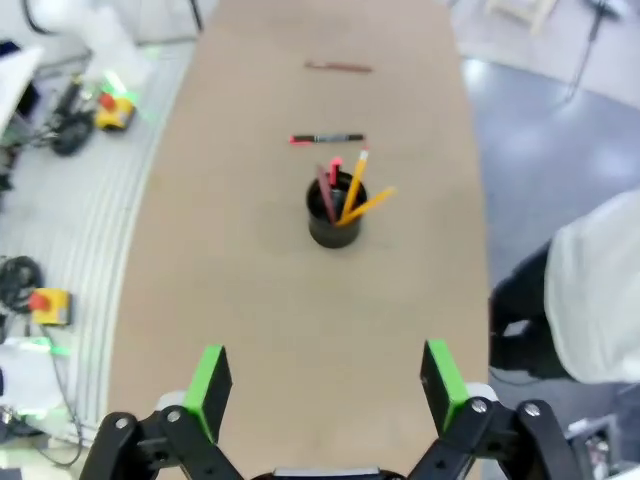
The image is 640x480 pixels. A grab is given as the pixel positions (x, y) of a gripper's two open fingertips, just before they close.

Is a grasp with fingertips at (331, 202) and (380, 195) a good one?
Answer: Yes

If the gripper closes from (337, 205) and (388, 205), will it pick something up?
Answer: Yes

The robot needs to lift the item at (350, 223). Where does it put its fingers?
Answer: [[333, 209], [388, 199]]

